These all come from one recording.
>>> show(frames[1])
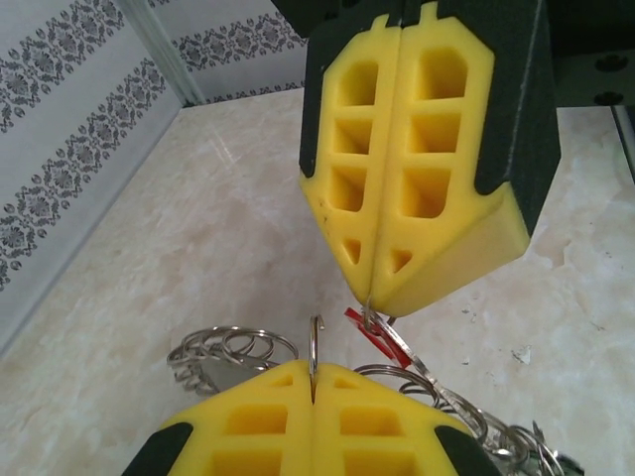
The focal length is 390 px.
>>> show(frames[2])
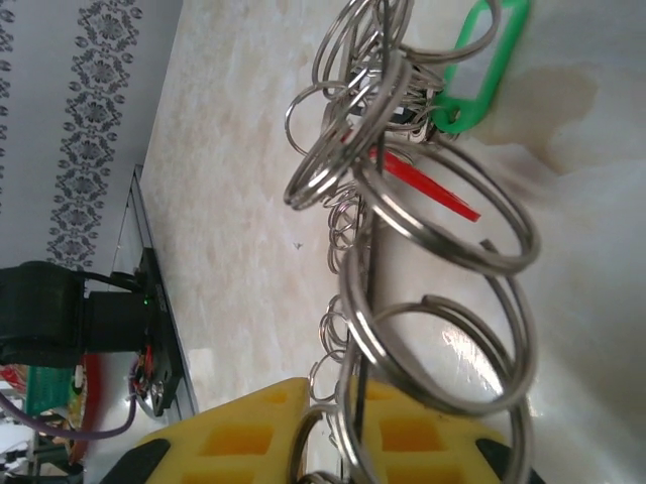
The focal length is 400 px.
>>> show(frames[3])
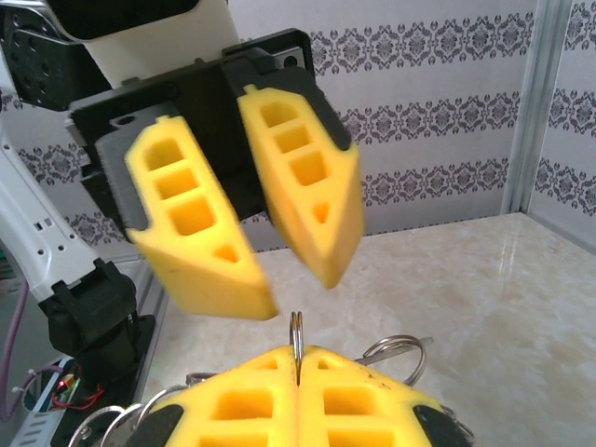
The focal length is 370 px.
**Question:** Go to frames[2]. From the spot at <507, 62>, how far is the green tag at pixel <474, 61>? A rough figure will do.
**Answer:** They're about 1 centimeter apart.

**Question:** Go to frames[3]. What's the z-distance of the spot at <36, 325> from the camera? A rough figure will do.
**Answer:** It's about 57 centimeters away.

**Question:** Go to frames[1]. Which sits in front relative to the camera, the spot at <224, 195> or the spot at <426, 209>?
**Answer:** The spot at <426, 209> is nearer the lens.

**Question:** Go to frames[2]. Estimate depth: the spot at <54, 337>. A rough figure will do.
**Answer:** The depth is 34 centimeters.

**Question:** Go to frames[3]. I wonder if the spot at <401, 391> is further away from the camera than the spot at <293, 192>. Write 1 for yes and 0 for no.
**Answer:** 0

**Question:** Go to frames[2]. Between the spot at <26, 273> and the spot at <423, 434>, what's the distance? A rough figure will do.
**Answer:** Straight line: 39 centimeters.

